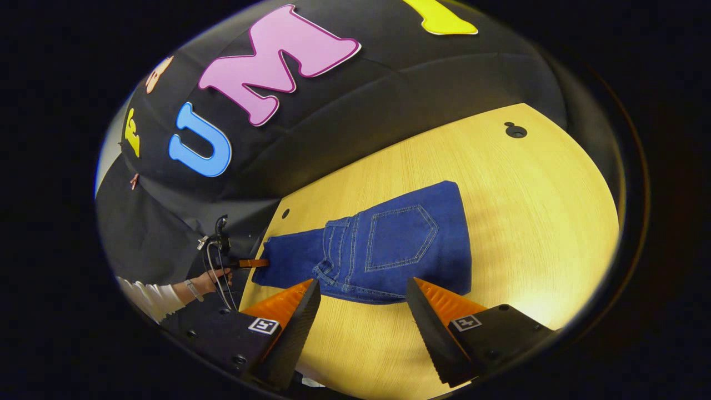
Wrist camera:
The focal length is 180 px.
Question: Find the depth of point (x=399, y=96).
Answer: around 13.9 in

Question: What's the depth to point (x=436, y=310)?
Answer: around 3.4 in

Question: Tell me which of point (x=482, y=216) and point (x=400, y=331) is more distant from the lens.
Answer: point (x=482, y=216)

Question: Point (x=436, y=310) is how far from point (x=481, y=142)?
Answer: around 15.8 in

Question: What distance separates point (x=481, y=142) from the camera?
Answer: around 12.2 in

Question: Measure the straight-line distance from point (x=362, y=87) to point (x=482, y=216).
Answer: around 15.7 in

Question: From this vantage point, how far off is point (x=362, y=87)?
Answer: around 13.2 in

